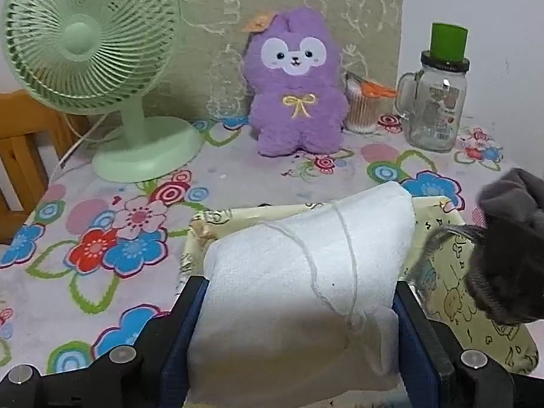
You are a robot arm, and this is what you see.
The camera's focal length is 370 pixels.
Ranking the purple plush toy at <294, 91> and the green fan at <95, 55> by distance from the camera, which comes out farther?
My answer is the purple plush toy.
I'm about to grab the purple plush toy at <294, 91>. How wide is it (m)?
I'd say 0.130 m.
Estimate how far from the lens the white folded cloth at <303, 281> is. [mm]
Approximately 98 mm.
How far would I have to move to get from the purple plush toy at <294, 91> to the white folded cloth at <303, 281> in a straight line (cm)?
I get 40.7 cm.
